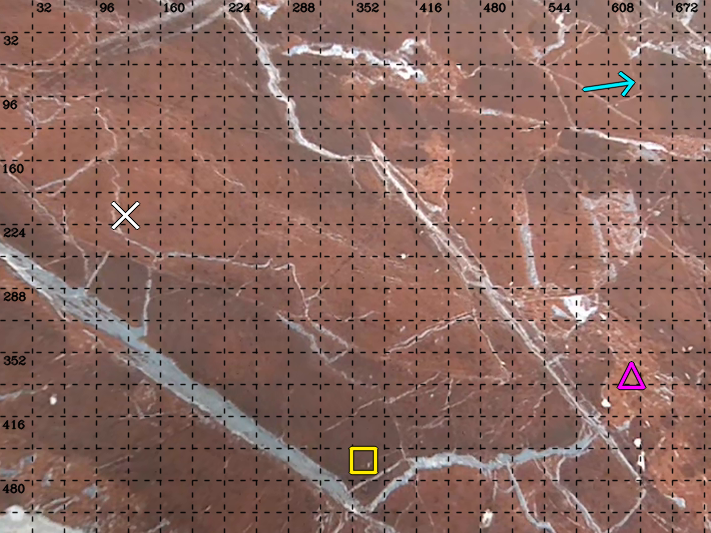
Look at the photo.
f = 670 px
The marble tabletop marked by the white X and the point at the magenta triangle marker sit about seven inches from each other.
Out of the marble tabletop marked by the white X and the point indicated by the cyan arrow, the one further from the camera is the point indicated by the cyan arrow.
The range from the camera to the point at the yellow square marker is eight inches.
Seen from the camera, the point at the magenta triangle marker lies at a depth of nine inches.
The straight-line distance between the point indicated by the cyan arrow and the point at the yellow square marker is eight inches.
